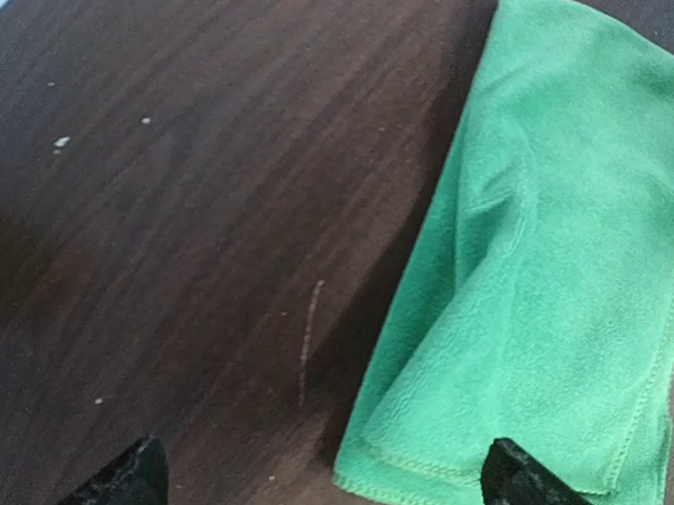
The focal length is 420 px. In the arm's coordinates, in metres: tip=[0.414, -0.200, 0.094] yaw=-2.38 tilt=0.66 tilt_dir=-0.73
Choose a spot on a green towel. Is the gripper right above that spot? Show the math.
Green towel: pixel (535, 327)
Where the gripper would land: (336, 416)
Error right in the picture ≈ 0.085 m
Error up in the picture ≈ 0.035 m
Picture right, in the arm's axes = (cos(yaw), sin(yaw)) = (cos(-2.38), sin(-2.38)) = (-0.724, -0.690)
Picture up, in the arm's axes = (-sin(yaw), cos(yaw)) = (0.690, -0.724)
Move = error right × picture right + error up × picture up = 0.085 × (-0.724, -0.690) + 0.035 × (0.690, -0.724) = (-0.037, -0.084) m
New position = tip + move = (0.414, -0.200) + (-0.037, -0.084) = (0.377, -0.284) m
Distance to move = √((-0.037)² + (-0.084)²) = 0.092 m
Lined up (within 0.02 m)? 0.092 ≥ 0.02, so no
